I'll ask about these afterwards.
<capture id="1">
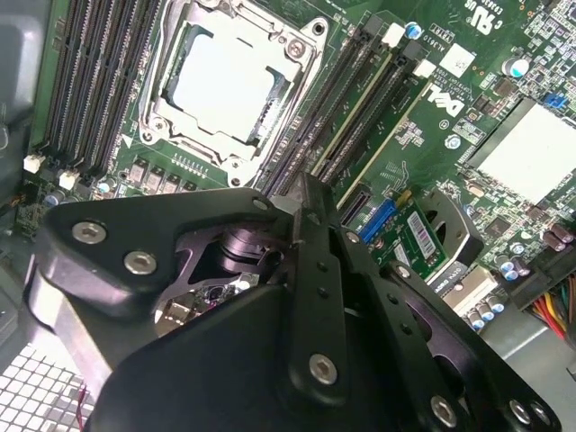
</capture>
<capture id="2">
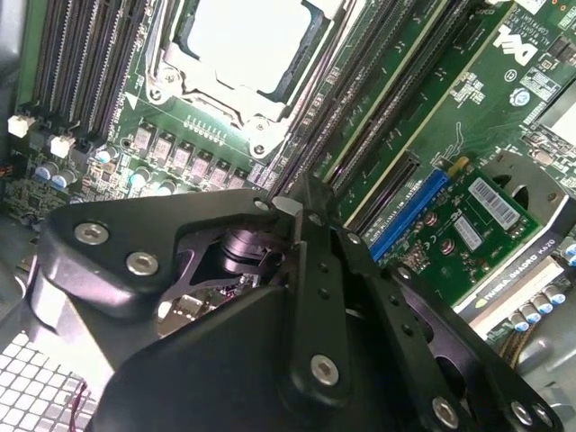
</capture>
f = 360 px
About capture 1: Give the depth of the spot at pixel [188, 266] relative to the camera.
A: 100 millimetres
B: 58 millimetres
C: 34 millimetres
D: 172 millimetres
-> A
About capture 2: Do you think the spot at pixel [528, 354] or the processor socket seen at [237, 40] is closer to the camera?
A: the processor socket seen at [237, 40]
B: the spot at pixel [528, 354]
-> A
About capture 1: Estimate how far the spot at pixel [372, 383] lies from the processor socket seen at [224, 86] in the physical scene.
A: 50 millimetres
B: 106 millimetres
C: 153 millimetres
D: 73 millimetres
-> C
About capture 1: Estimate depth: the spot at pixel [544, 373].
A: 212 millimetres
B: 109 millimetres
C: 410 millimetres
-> A
